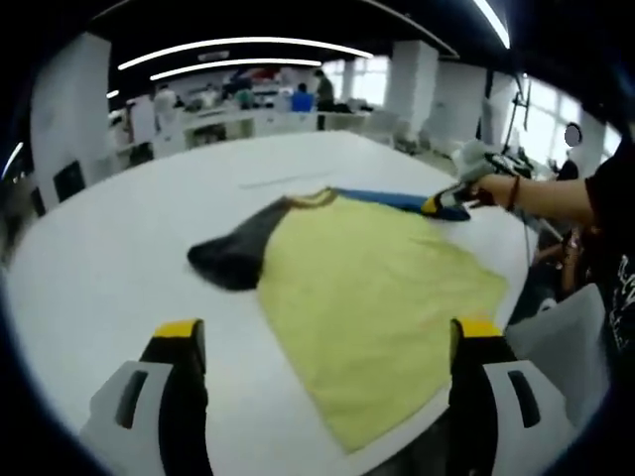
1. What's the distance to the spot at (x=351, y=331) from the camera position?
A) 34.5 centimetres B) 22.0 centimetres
B) 22.0 centimetres
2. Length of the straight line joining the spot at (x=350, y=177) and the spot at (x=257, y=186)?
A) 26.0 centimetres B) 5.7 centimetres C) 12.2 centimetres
A) 26.0 centimetres
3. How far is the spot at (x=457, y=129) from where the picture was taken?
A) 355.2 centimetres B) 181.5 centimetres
A) 355.2 centimetres
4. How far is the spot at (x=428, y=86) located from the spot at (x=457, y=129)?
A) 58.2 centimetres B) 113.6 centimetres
B) 113.6 centimetres
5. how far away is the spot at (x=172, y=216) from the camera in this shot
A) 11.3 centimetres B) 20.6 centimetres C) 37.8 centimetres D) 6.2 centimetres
C) 37.8 centimetres
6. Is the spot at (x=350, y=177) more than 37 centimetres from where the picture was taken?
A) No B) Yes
B) Yes
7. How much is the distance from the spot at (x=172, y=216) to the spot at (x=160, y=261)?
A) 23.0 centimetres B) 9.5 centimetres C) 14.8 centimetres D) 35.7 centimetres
C) 14.8 centimetres
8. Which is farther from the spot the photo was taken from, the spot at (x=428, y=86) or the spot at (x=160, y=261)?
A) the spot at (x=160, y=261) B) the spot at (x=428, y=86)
B) the spot at (x=428, y=86)
